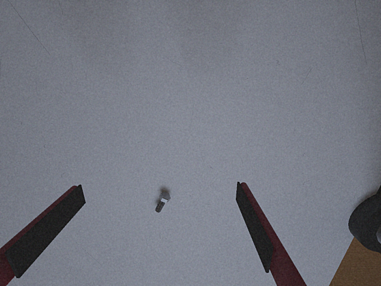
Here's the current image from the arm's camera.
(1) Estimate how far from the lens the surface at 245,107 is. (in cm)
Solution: 17.9 centimeters
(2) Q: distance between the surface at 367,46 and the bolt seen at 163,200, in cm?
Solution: 25.8 centimeters
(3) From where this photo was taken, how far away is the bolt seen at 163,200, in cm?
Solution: 20.9 centimeters
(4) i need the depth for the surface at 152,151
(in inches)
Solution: 7.8 inches
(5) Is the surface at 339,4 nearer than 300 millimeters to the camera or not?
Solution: Yes
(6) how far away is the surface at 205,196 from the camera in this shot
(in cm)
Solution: 22.1 centimeters
